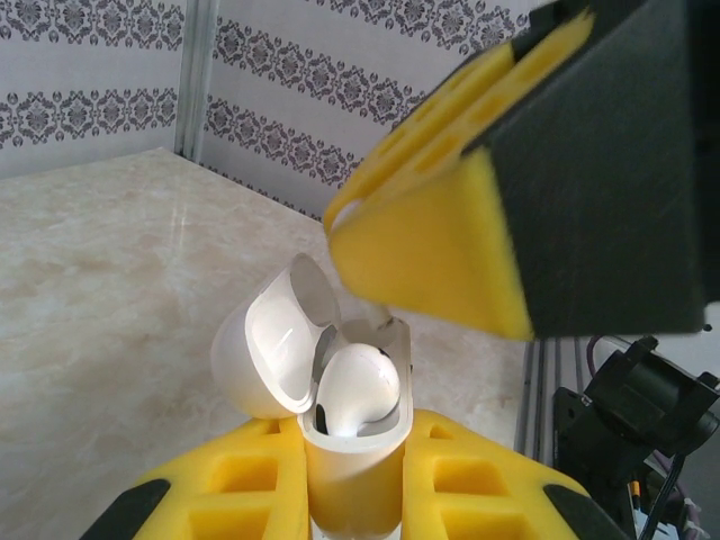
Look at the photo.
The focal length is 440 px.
Operator: Could you estimate how far the white earbud at (x=360, y=383) is from the camera?
Robot: Approximately 78 mm.
Operator: Between the white charging case at (x=351, y=467) and the spot at (x=664, y=426), which is further from where the shot was taken?
Robot: The spot at (x=664, y=426).
Operator: how much further is the spot at (x=268, y=38) than the spot at (x=471, y=439) from the cam
Robot: Approximately 662 mm.
Operator: What is the distance between the spot at (x=664, y=426) and the white charging case at (x=351, y=467), measured point to point?
Robot: Approximately 385 mm.
Operator: I need the depth offset of the spot at (x=406, y=46) relative to the spot at (x=621, y=277), please.
Robot: Approximately 583 mm.
Operator: Estimate how far from the lens the spot at (x=659, y=232) is.
Robot: Approximately 72 mm.
